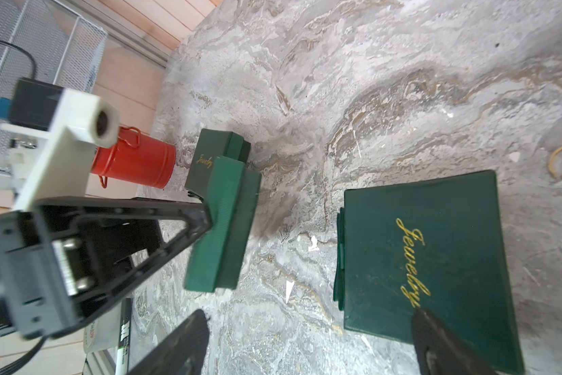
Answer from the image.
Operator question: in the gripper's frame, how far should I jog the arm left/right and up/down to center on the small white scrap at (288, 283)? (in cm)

You'd move 2.5 centimetres left and 8.6 centimetres down.

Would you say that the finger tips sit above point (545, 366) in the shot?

Yes.

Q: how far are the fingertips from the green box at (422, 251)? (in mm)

70 millimetres.

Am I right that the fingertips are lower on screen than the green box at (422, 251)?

Yes.

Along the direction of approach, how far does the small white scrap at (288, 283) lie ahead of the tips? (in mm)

I'd say 100 millimetres.

